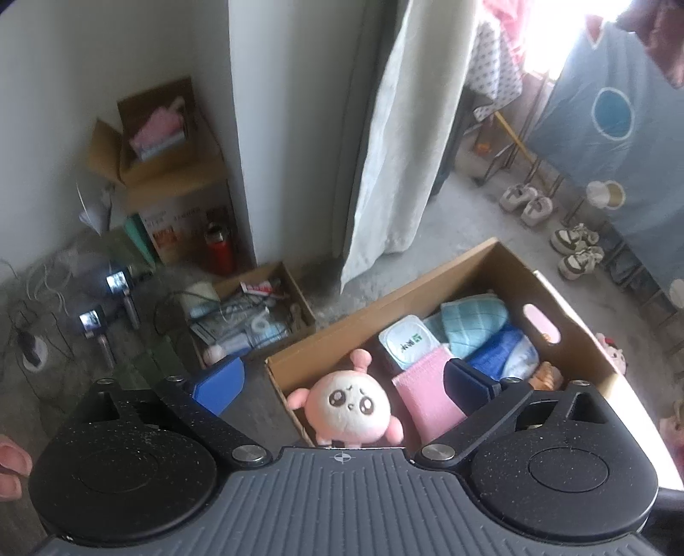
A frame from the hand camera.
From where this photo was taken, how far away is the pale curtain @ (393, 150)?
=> 0.69 m
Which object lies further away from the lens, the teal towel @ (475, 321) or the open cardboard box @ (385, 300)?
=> the teal towel
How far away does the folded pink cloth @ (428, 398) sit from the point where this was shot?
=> 0.34 m
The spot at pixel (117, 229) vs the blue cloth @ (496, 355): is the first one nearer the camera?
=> no
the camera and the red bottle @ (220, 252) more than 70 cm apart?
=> yes
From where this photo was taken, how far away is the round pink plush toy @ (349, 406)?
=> 0.32 m
